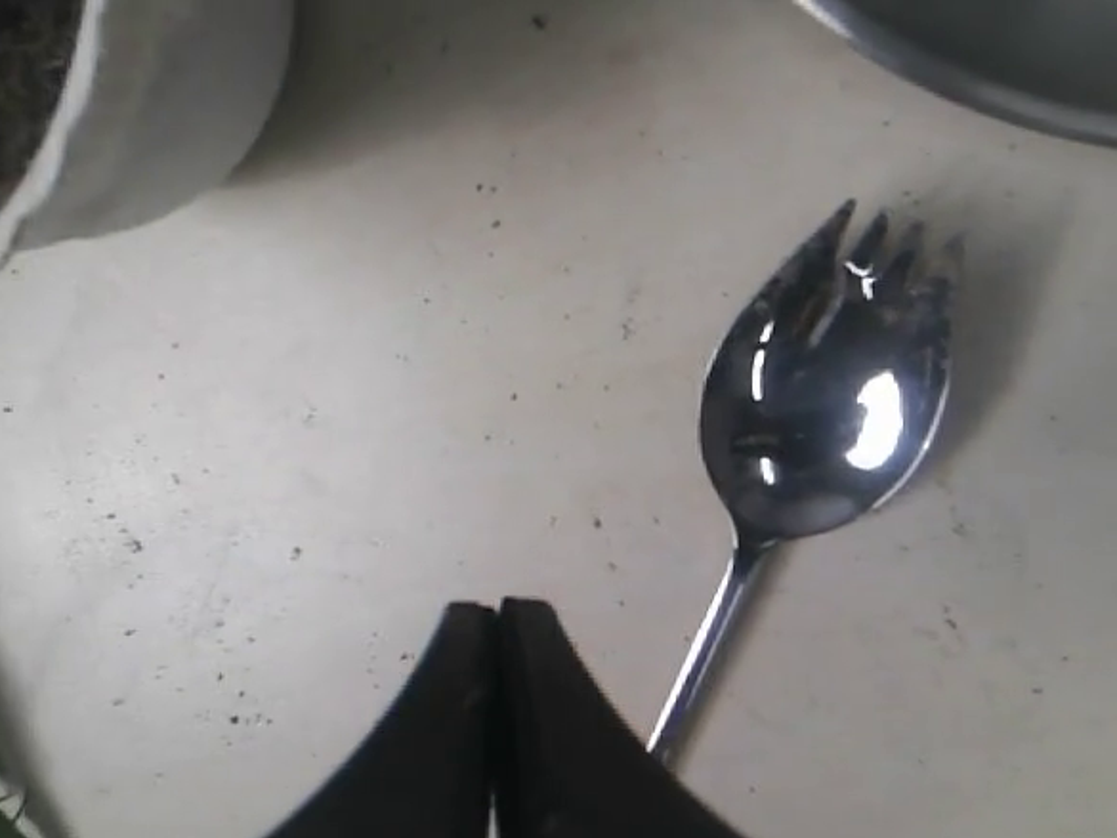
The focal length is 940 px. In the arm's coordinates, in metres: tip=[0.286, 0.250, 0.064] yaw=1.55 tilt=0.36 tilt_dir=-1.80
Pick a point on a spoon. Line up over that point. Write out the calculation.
Spoon: at (825, 382)
Going straight down, the gripper lands at: (629, 477)
Offset right in the picture ≈ 0.034 m
Offset up in the picture ≈ 0.028 m
Picture right, in the arm's axes = (cos(yaw), sin(yaw)) = (cos(1.55), sin(1.55)) = (0.021, 1.000)
Picture up, in the arm's axes = (-sin(yaw), cos(yaw)) = (-1.000, 0.021)
Move = offset right · picture right + offset up · picture up = 0.034 · (0.021, 1.000) + 0.028 · (-1.000, 0.021) = (-0.027, 0.035) m
Goal = tip + move = (0.286, 0.250) + (-0.027, 0.035) = (0.259, 0.285) m
Length of the move = √((-0.027)² + 0.035²) = 0.044 m
Lined up before the move (within 0.02 m)? 0.044 ≥ 0.02, so no
